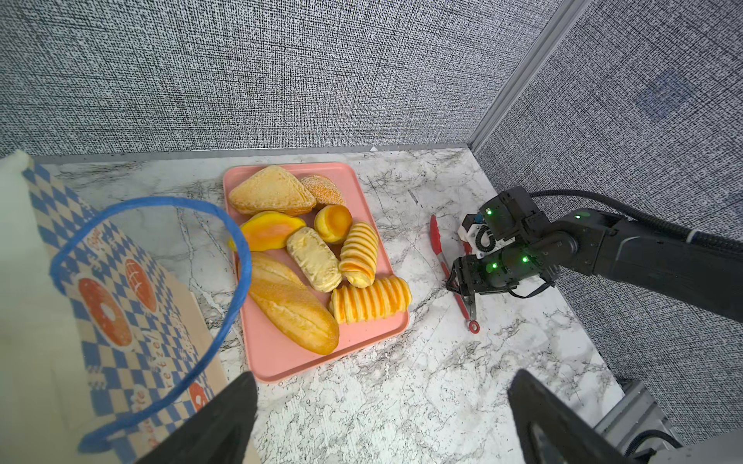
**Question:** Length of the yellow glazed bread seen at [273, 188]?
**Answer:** The longest visible dimension of the yellow glazed bread seen at [273, 188] is 12.6 cm.

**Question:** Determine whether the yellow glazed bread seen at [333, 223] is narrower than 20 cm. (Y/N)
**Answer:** Y

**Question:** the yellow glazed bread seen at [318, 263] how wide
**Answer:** A grasp on the yellow glazed bread seen at [318, 263] requires a jaw opening of about 5.3 cm.

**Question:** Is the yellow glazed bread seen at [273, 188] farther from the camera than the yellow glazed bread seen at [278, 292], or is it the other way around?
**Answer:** Ranking the yellow glazed bread seen at [273, 188] and the yellow glazed bread seen at [278, 292] by depth, the farther comes out as the yellow glazed bread seen at [273, 188].

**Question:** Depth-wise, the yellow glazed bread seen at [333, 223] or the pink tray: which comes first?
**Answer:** From the camera's viewpoint, the closer of the yellow glazed bread seen at [333, 223] and the pink tray is the pink tray.

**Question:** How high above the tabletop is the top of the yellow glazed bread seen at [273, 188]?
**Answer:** The top of the yellow glazed bread seen at [273, 188] is 6.5 cm above the tabletop.

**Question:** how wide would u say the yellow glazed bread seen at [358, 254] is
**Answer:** Side to side, the width of the yellow glazed bread seen at [358, 254] is about 6.2 cm.

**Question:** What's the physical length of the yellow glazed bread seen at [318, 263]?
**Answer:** Based on the photo, the length of the yellow glazed bread seen at [318, 263] is estimated at 10.6 cm.

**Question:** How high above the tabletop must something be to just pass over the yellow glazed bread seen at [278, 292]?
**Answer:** The top of the yellow glazed bread seen at [278, 292] is 5.7 cm above the tabletop.

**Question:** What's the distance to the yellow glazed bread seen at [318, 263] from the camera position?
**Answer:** In this image, the depth of the yellow glazed bread seen at [318, 263] is roughly 41.1 cm.

